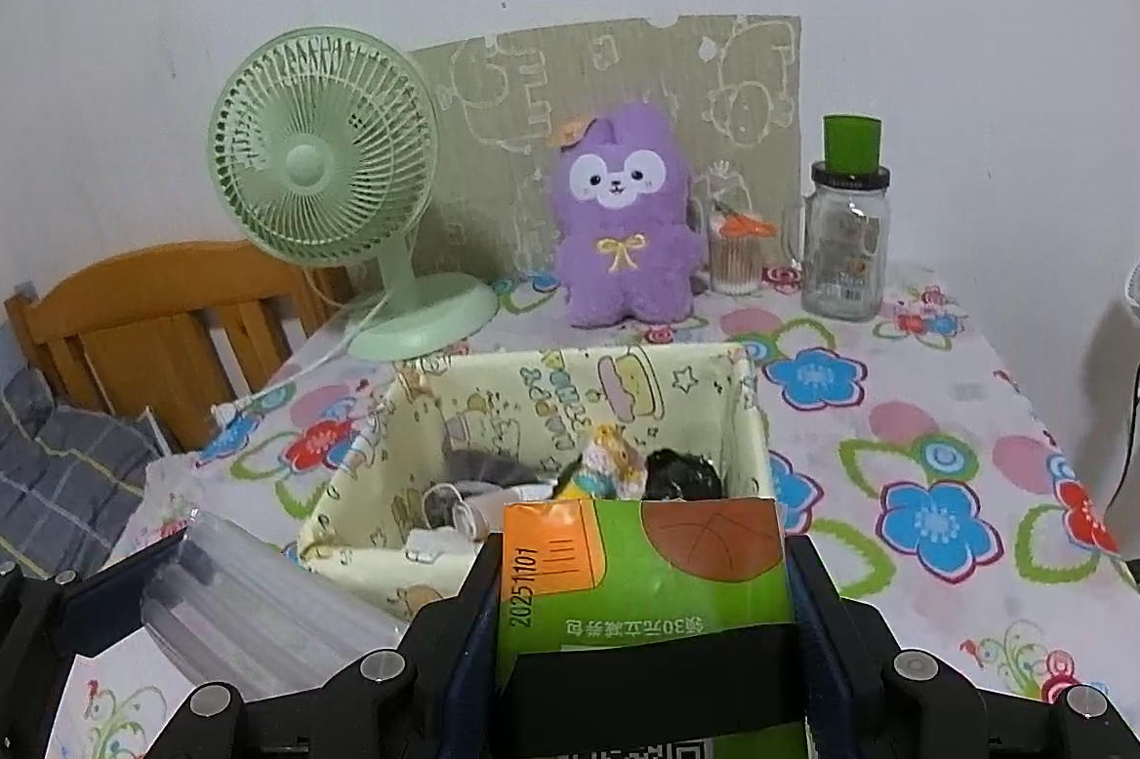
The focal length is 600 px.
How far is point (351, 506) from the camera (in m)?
0.25
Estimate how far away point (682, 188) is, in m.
0.54
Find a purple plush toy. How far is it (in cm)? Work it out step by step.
Position in the image: (628, 256)
Edge pixels: (556, 218), (685, 211)
Span in the image = √((685 - 556)² + (218 - 211)²) = 129 px
Physical span ≈ 12.1 cm
Depth = focal length · physical span / span in the image = 600 · 12.1 / 129 = 56.3 cm
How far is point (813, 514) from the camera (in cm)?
34.1
